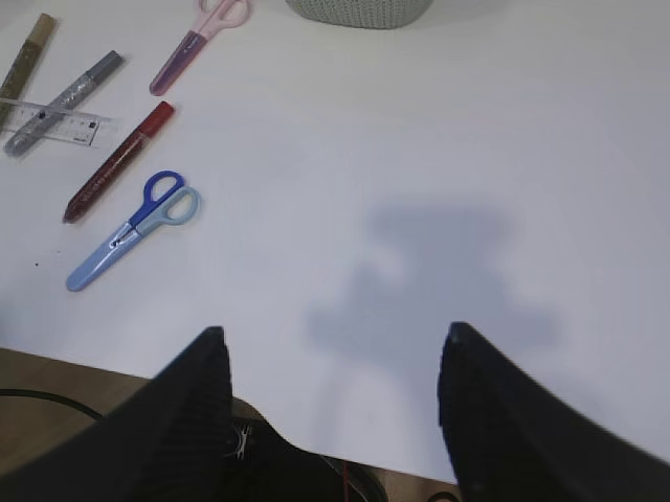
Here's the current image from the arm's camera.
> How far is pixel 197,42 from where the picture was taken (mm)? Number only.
463
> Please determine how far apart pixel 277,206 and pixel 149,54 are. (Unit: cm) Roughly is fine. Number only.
20
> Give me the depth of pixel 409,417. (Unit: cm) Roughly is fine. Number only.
35
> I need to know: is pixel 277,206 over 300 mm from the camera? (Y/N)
Y
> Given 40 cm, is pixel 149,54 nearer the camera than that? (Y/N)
N
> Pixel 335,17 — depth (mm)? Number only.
441
